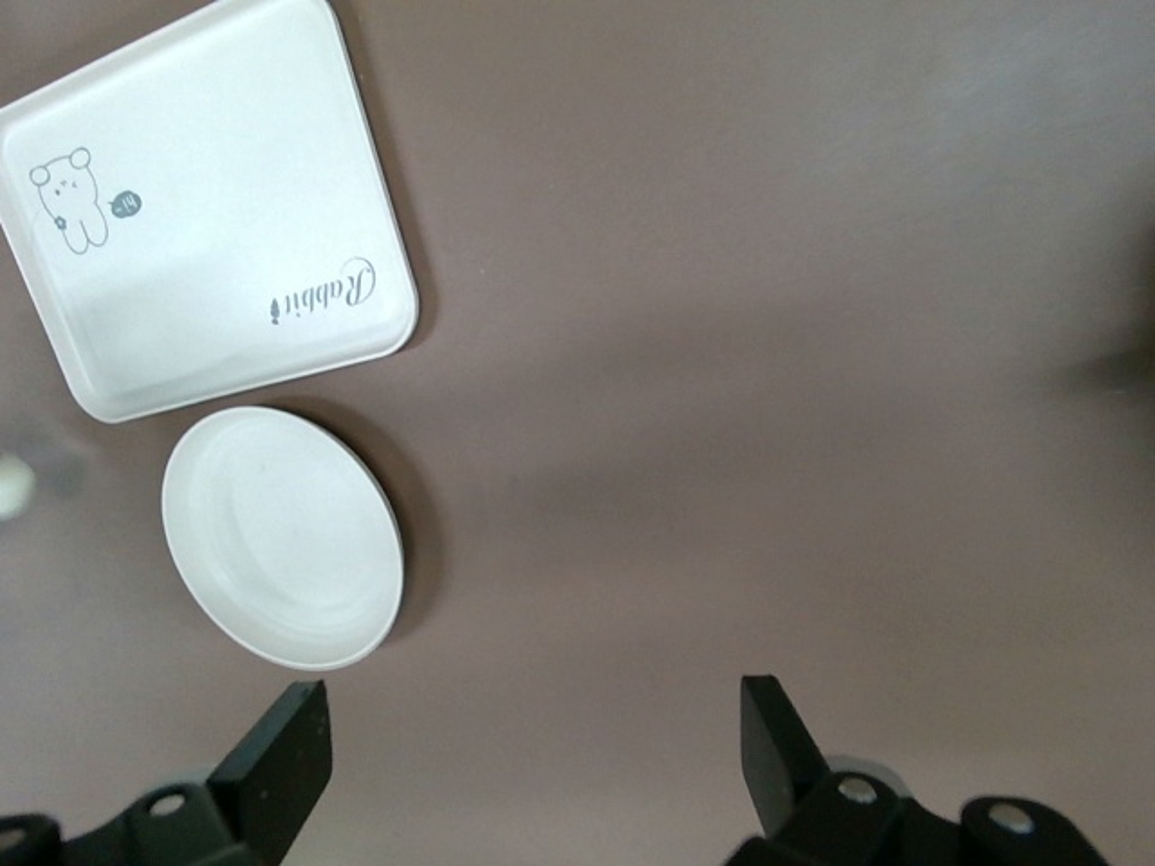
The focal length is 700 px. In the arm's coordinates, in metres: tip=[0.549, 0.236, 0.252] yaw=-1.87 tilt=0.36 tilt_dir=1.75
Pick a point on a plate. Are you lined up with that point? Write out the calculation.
Plate: pixel (282, 536)
Spot straight below the gripper: (700, 422)
Offset right in the picture ≈ -0.300 m
Offset up in the picture ≈ -0.105 m
Picture right, in the arm's axes = (cos(yaw), sin(yaw)) = (cos(-1.87), sin(-1.87)) = (-0.295, -0.956)
Picture up, in the arm's axes = (-sin(yaw), cos(yaw)) = (0.956, -0.295)
Move = offset right × picture right + offset up × picture up = -0.300 × (-0.295, -0.956) + (-0.105) × (0.956, -0.295) = (-0.012, 0.318) m
Goal = tip + move = (0.549, 0.236) + (-0.012, 0.318) = (0.537, 0.554) m
Distance to move = √((-0.012)² + 0.318²) = 0.318 m
Lined up (within 0.02 m)? 0.318 ≥ 0.02, so no
